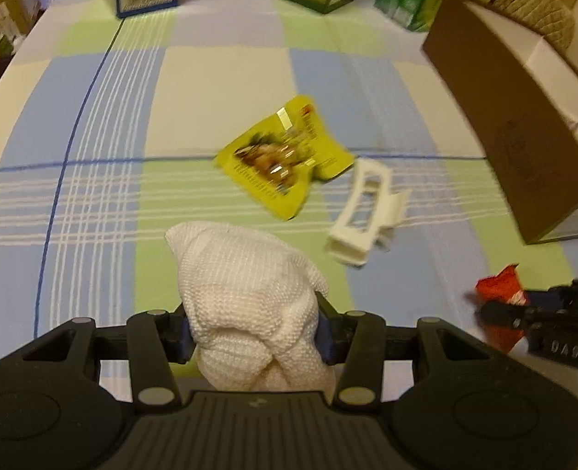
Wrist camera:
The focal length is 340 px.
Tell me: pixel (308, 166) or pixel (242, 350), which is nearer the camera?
pixel (242, 350)
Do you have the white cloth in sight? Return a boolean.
true
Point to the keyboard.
keyboard not found
